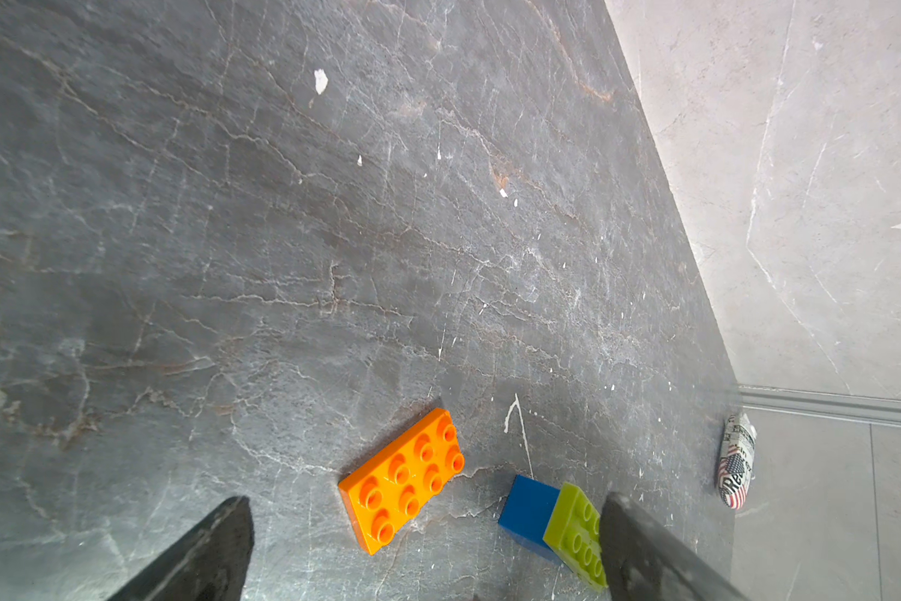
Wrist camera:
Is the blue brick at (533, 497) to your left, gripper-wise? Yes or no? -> no
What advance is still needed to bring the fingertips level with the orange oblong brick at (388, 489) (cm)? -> It's 5.1 centimetres.
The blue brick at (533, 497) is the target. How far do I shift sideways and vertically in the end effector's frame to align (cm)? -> It's 6.7 centimetres right and 10.7 centimetres down in the gripper's frame.
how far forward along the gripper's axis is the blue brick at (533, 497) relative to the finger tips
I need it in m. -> 0.090 metres in the pointing direction.
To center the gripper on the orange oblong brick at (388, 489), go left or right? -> Left, judging by the image.
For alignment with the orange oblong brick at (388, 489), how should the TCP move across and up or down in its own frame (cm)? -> You'd move 1.6 centimetres left and 5.3 centimetres down.
